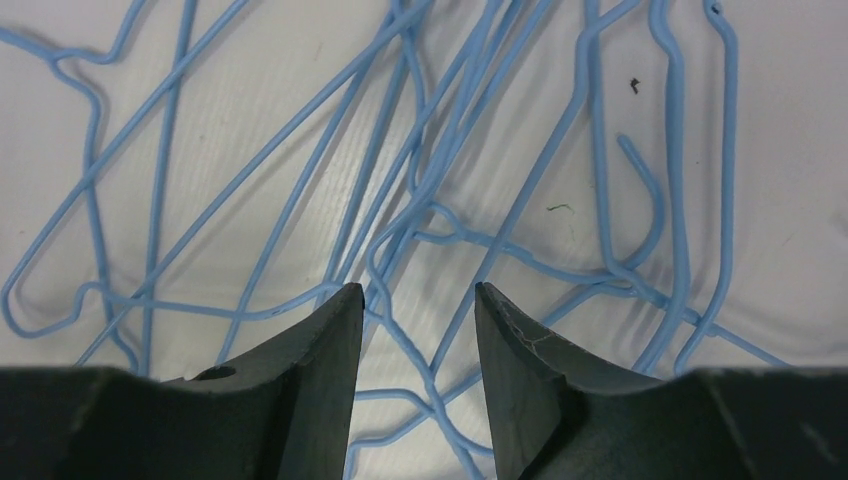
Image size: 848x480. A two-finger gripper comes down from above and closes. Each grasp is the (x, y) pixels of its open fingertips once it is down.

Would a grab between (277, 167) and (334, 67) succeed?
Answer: No

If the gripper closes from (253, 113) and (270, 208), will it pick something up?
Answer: No

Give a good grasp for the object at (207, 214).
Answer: [[257, 124], [294, 170]]

